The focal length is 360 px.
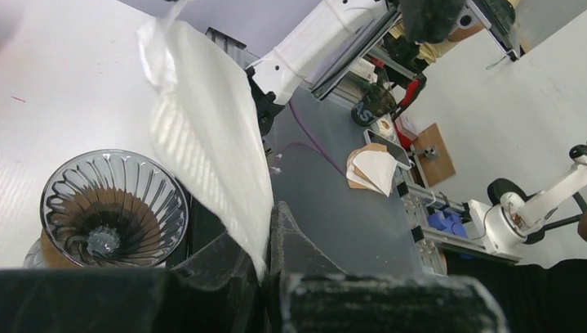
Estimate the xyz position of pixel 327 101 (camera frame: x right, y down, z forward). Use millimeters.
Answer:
(86, -163, 900)

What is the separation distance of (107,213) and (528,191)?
2286mm

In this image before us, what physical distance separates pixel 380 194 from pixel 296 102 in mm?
283

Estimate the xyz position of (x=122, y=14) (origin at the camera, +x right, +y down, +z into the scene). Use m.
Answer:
(-0.314, -0.278, 0.633)

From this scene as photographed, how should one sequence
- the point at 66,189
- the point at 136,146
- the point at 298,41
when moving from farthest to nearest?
the point at 136,146, the point at 298,41, the point at 66,189

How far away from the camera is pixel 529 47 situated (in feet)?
7.585

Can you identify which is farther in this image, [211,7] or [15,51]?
[211,7]

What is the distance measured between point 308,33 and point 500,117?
2265mm

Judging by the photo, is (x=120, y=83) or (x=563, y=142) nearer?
(x=120, y=83)

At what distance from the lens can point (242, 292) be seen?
68 millimetres

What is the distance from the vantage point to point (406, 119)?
2.928 metres

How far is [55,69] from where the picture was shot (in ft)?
1.612

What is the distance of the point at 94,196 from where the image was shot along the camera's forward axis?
12.15 inches

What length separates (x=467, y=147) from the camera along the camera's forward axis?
243.6 centimetres

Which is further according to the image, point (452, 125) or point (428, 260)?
point (452, 125)

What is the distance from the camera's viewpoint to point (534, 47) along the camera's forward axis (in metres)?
2.283

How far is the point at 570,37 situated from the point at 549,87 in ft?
1.029

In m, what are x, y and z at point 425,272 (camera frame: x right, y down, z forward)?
(0.271, 0.218, 0.732)

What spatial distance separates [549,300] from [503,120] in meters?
1.651

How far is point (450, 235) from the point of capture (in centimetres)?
85.2

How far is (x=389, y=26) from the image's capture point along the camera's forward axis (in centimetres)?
74.3

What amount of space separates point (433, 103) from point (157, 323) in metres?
3.003

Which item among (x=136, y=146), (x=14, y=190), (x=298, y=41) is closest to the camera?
(x=14, y=190)
